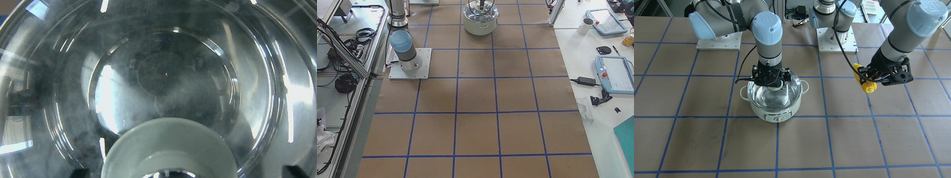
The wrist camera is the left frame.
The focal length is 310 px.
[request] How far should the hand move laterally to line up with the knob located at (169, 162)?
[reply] 0.8 centimetres to the left
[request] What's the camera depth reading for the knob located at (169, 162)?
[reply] roughly 13.2 centimetres
